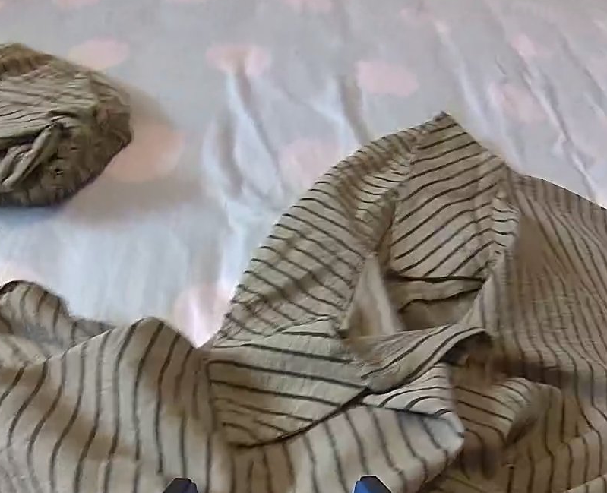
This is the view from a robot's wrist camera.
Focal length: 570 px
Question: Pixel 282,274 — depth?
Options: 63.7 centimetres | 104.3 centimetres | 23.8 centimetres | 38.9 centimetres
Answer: 38.9 centimetres

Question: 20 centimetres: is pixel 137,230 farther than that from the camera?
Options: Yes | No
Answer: Yes

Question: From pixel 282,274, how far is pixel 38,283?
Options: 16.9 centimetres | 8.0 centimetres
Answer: 16.9 centimetres

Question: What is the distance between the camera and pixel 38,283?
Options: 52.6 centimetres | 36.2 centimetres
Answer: 36.2 centimetres

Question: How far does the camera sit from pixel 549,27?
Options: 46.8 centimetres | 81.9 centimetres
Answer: 81.9 centimetres

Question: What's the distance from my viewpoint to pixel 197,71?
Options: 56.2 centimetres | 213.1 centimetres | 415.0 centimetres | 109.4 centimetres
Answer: 56.2 centimetres

